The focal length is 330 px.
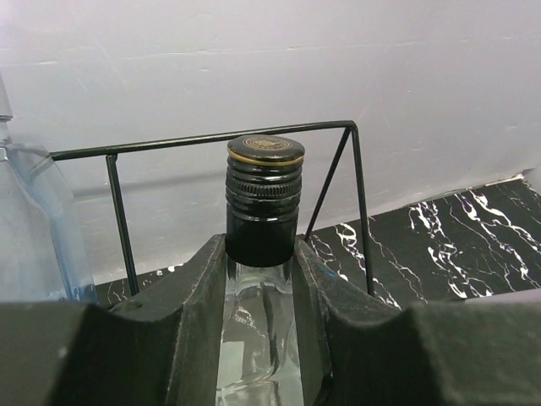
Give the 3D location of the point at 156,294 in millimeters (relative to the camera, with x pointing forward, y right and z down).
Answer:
(79, -26, 21)

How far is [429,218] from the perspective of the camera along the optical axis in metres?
0.482

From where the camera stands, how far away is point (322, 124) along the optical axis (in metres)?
0.234

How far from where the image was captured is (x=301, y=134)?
1.040ft

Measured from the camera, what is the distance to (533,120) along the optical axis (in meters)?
0.470

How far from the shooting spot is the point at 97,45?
7.78 inches

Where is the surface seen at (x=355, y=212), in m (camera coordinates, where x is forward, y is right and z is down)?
(0.456, 0.126, 0.010)

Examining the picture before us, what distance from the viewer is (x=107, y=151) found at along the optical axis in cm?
19.1

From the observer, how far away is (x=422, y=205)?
0.495 meters

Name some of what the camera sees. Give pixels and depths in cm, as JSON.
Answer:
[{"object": "black screw cap", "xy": [265, 199], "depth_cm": 10.6}]

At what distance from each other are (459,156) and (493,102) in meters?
0.088

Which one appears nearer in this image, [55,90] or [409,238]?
[55,90]

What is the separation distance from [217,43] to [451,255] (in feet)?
1.314

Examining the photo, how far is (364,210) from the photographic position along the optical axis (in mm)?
251

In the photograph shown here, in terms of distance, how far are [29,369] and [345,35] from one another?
28.3 cm

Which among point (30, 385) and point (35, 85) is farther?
point (35, 85)

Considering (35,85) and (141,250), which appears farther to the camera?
(141,250)

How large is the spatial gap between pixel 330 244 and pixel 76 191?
0.294m
